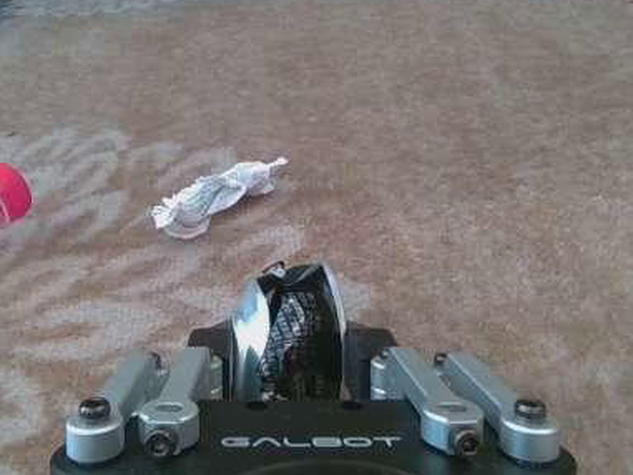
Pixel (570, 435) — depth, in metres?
0.225
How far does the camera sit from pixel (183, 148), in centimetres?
41.1
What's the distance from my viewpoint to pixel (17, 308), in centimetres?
29.5
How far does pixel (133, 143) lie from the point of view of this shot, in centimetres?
42.1
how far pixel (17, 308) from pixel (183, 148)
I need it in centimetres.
15.7
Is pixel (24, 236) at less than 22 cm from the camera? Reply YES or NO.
NO
